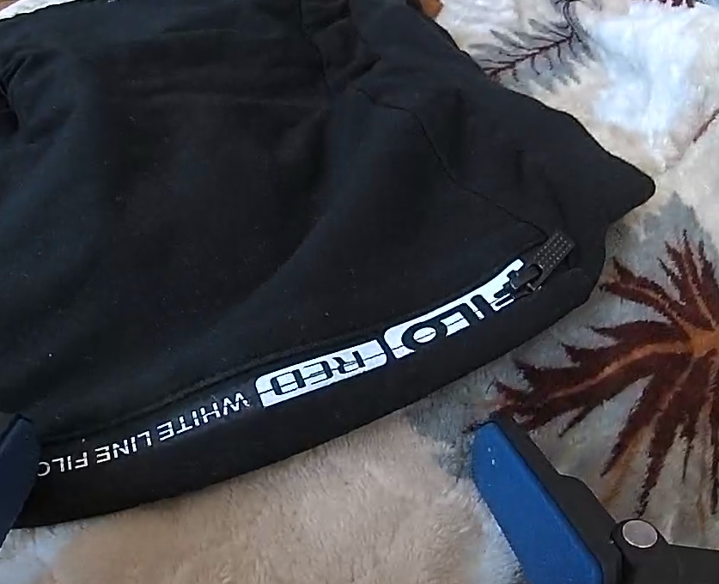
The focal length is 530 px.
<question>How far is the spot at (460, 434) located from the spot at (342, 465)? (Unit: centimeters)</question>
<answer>2.9 cm</answer>
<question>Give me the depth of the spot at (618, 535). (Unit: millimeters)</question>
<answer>74 mm</answer>
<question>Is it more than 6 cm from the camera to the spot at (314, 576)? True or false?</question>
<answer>true</answer>
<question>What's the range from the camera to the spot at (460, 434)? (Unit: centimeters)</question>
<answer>11.9 cm</answer>
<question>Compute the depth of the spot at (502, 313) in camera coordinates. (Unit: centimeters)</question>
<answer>12.9 cm</answer>
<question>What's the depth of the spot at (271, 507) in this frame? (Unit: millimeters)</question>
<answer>102 mm</answer>
